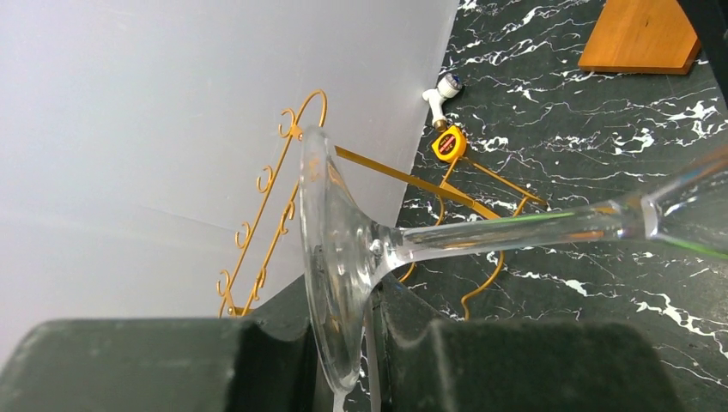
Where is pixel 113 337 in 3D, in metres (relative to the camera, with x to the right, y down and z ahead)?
(-0.022, 0.011, 0.033)

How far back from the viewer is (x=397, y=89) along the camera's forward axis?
0.71m

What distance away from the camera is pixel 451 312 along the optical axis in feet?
1.96

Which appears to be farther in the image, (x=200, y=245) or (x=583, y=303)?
(x=200, y=245)

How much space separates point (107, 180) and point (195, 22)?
9.74 inches

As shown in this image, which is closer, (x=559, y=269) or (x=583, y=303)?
(x=583, y=303)

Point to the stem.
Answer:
[515,227]

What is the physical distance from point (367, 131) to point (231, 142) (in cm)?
24.8

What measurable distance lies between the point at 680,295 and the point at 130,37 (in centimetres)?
70.9

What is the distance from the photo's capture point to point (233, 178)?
0.57 m

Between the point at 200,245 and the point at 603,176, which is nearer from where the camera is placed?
the point at 603,176

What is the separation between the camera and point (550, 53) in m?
0.56

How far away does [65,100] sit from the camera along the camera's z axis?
45.2 cm

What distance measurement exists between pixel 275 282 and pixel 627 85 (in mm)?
581

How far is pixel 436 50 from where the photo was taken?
74.6 cm

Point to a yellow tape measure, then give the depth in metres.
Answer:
(448,143), 0.657 metres

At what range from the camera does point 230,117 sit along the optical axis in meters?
0.56

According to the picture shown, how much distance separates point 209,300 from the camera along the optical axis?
57.8 centimetres

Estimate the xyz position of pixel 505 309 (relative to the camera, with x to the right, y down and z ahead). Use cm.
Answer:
(21.0, 14.2, 52.4)
